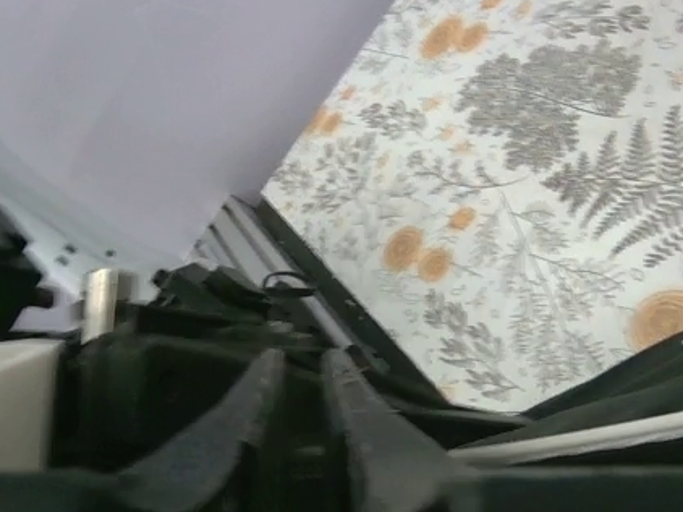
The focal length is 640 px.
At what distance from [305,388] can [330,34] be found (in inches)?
25.25

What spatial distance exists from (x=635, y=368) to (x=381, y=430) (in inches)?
10.59

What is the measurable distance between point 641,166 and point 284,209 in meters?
0.366

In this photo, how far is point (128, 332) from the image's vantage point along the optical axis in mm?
142

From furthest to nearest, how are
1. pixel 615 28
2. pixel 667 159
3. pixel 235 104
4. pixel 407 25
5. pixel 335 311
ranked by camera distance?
pixel 235 104, pixel 407 25, pixel 335 311, pixel 615 28, pixel 667 159

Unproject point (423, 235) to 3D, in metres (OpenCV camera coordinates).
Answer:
(0.063, -0.015, 0.498)

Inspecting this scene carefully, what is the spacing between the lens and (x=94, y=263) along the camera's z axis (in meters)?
0.412

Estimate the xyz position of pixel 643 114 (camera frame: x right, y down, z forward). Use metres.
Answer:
(0.186, -0.087, 0.405)

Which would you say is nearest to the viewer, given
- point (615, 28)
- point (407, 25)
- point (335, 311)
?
point (615, 28)

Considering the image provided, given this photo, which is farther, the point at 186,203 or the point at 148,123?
the point at 186,203

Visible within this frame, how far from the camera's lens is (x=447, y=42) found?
1.930 feet

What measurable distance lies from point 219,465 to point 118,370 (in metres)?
0.067

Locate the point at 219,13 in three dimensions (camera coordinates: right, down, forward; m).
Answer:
(-0.130, -0.255, 0.675)

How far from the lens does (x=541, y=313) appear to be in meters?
0.391

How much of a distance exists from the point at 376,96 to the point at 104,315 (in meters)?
0.522

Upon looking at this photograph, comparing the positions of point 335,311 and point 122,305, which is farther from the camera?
point 335,311

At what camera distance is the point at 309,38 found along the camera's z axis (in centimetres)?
72.7

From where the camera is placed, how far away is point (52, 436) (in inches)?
5.36

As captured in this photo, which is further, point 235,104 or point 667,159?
point 235,104

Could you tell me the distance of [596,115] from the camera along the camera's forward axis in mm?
430

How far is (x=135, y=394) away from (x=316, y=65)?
65.8 cm

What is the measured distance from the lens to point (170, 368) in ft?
0.455

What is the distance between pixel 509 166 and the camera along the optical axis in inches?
18.35
